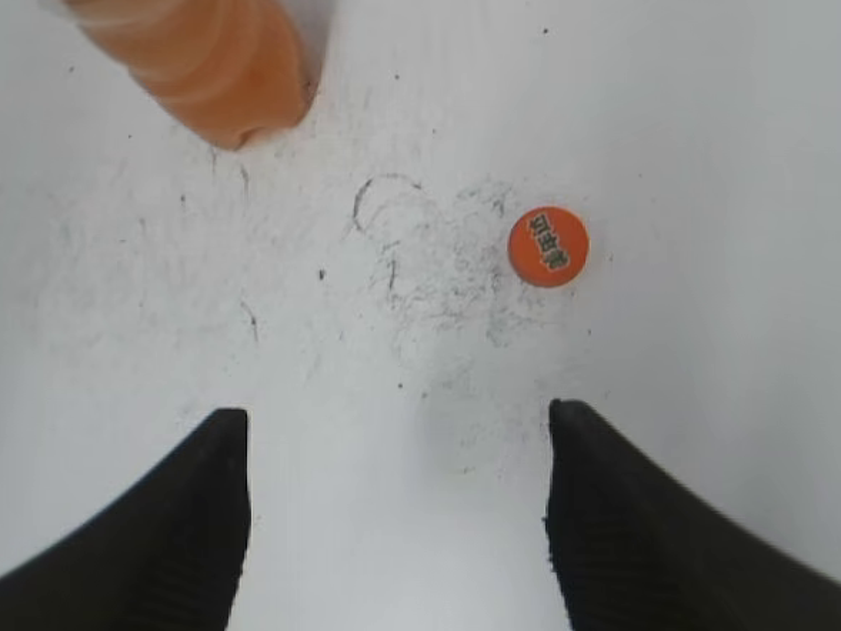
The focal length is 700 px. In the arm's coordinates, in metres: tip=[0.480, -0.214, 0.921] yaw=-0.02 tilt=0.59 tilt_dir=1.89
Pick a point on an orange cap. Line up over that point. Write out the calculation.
Orange cap: at (550, 241)
Going straight down, the gripper lands at: (476, 430)
Offset right in the picture ≈ 0.030 m
Offset up in the picture ≈ 0.067 m
Picture right, in the arm's axes = (cos(yaw), sin(yaw)) = (cos(-0.02), sin(-0.02)) = (1.000, -0.020)
Picture up, in the arm's axes = (-sin(yaw), cos(yaw)) = (0.020, 1.000)
Move = offset right * picture right + offset up * picture up = 0.030 * (1.000, -0.020) + 0.067 * (0.020, 1.000) = (0.031, 0.066) m
Goal = tip + move = (0.480, -0.214) + (0.031, 0.066) = (0.511, -0.148) m
Distance to move = sqrt(0.031^2 + 0.066^2) = 0.073 m
Lined up already (within 0.02 m)? 0.073 >= 0.02, so no
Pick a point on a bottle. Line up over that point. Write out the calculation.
Bottle: at (220, 63)
Going straight down, the gripper lands at: (476, 430)
Offset right in the picture ≈ -0.067 m
Offset up in the picture ≈ 0.112 m
Picture right, in the arm's axes = (cos(yaw), sin(yaw)) = (cos(-0.02), sin(-0.02)) = (1.000, -0.020)
Picture up, in the arm's axes = (-sin(yaw), cos(yaw)) = (0.020, 1.000)
Move = offset right * picture right + offset up * picture up = -0.067 * (1.000, -0.020) + 0.112 * (0.020, 1.000) = (-0.065, 0.113) m
Goal = tip + move = (0.480, -0.214) + (-0.065, 0.113) = (0.415, -0.101) m
Distance to move = sqrt((-0.065)^2 + 0.113^2) = 0.130 m
Lined up already (within 0.02 m)? 0.130 >= 0.02, so no
